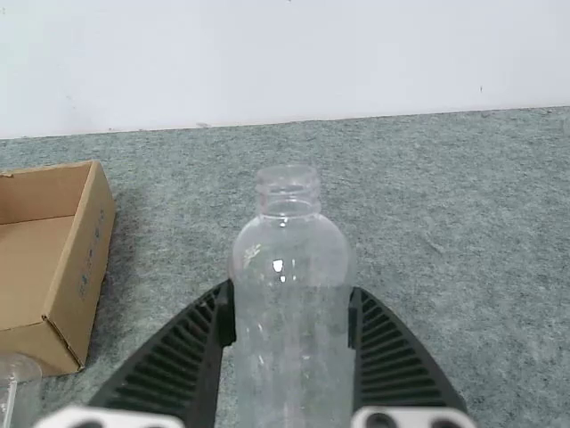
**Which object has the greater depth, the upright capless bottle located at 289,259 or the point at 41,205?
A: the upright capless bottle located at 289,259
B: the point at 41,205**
B

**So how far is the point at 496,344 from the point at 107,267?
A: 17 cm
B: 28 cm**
B

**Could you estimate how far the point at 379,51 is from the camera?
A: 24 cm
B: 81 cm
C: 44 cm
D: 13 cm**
C

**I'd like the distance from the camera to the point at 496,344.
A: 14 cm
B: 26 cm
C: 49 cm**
B

